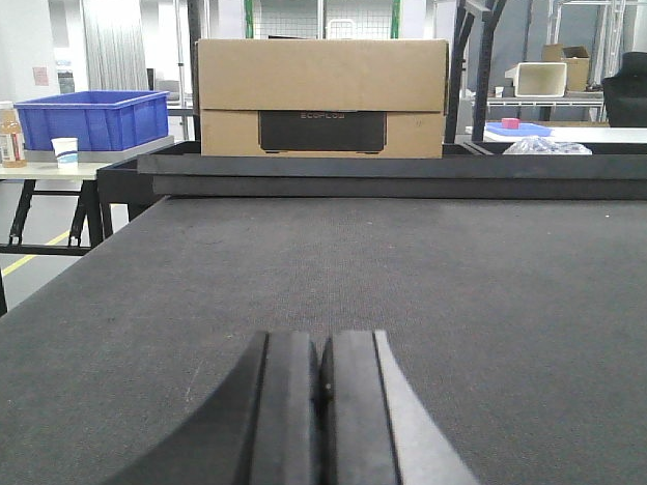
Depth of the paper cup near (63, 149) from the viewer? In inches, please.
Estimated at 54.1 inches.
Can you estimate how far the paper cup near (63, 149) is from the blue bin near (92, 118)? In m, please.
I get 0.125 meters.
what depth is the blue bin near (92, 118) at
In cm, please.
142.9 centimeters.
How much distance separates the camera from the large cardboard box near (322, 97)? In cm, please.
The depth is 91.6 centimeters.
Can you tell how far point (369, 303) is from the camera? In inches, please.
Point (369, 303) sits about 21.1 inches away.
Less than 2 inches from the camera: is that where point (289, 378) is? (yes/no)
No
